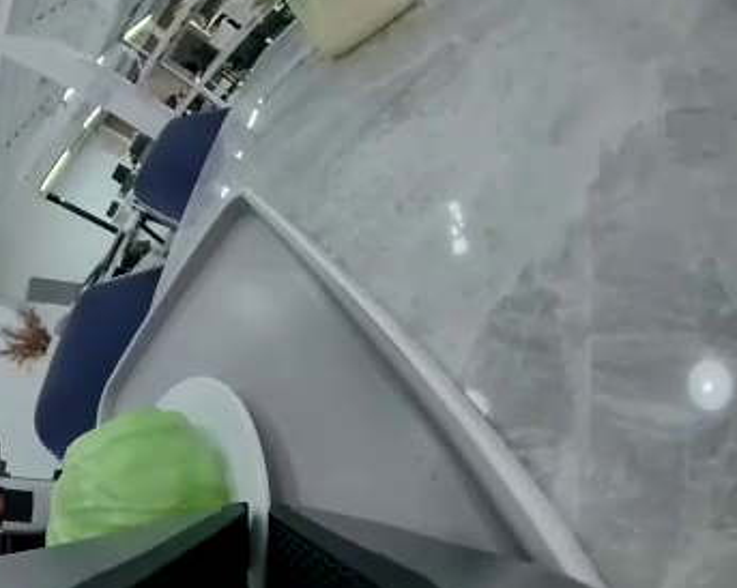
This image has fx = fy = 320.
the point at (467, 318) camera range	0.136 m
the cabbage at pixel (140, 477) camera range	0.095 m
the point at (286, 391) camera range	0.152 m
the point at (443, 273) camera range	0.154 m
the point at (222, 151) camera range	0.531 m
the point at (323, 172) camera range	0.260 m
